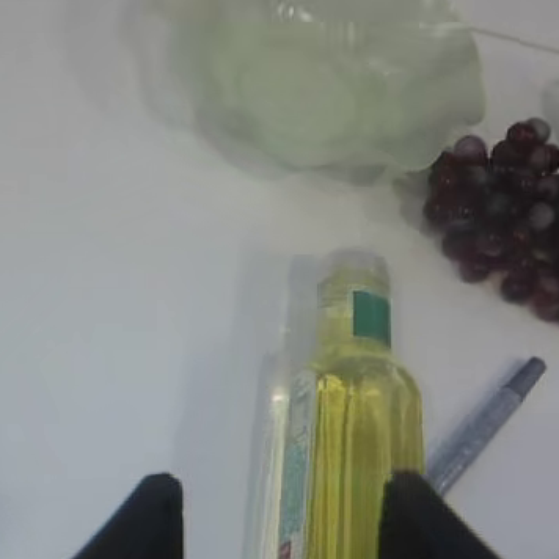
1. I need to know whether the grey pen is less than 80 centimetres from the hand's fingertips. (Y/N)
Y
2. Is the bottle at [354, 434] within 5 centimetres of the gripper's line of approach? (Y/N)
N
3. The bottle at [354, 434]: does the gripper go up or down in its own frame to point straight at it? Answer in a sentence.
Move down.
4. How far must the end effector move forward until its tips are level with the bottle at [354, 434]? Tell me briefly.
Something like 21.4 centimetres.
